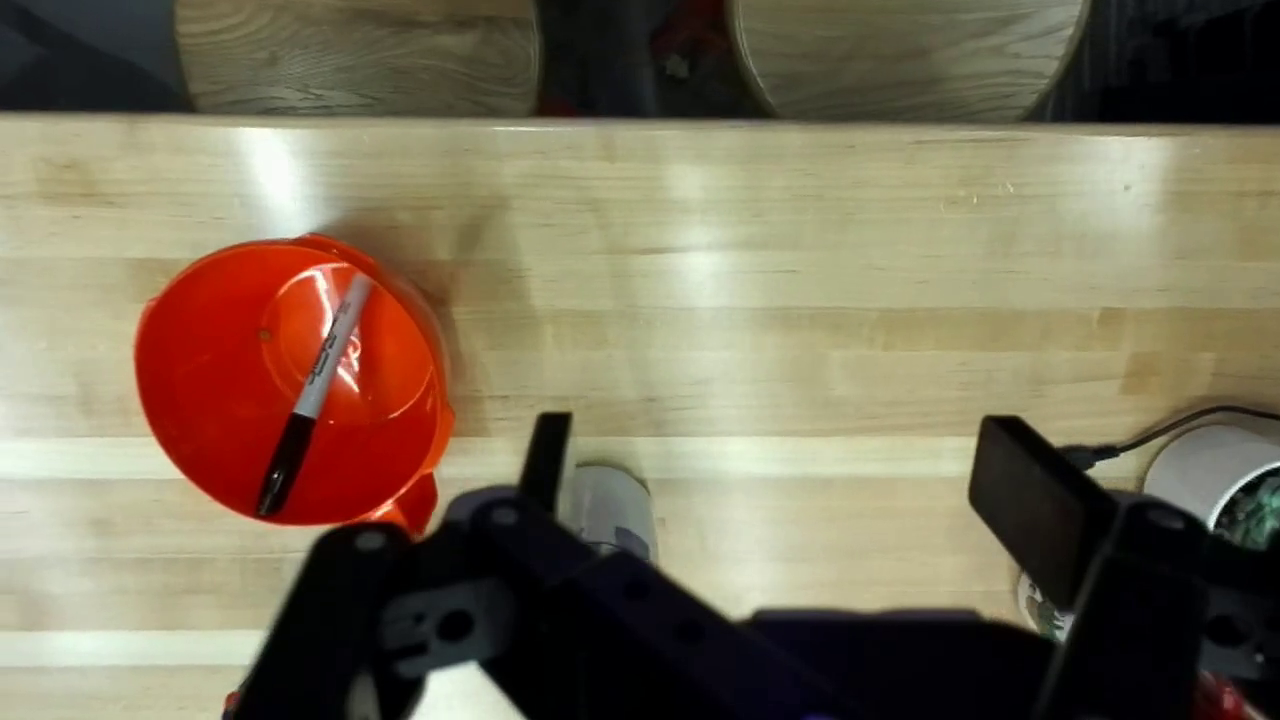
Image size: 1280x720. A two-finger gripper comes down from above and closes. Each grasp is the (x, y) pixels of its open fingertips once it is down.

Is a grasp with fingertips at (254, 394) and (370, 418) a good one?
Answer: Yes

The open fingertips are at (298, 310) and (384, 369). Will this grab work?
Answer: Yes

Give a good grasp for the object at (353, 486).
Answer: [[284, 346], [381, 374]]

